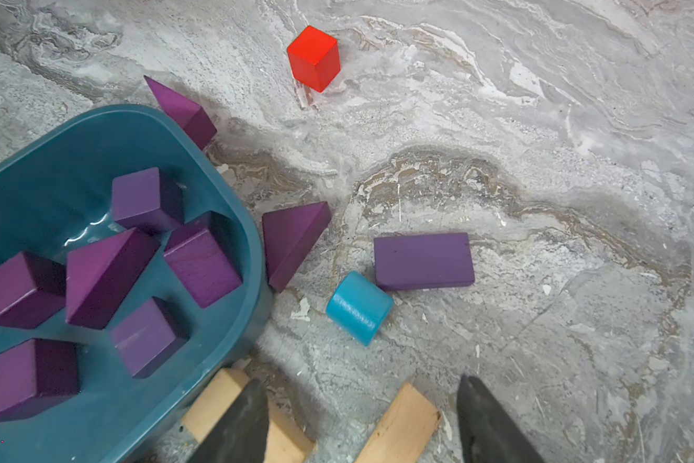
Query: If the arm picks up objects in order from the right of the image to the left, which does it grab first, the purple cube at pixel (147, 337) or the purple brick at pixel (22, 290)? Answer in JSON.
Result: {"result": "the purple cube"}
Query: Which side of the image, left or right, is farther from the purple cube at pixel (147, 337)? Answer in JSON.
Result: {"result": "right"}
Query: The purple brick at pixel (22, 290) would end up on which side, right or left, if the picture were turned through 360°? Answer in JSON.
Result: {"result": "left"}
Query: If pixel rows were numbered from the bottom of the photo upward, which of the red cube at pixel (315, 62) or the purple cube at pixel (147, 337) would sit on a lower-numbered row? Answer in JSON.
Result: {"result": "the purple cube"}
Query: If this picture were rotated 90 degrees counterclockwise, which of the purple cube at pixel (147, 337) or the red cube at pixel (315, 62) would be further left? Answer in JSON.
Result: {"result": "the red cube"}
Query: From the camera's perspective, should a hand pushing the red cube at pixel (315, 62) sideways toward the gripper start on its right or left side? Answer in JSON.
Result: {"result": "left"}
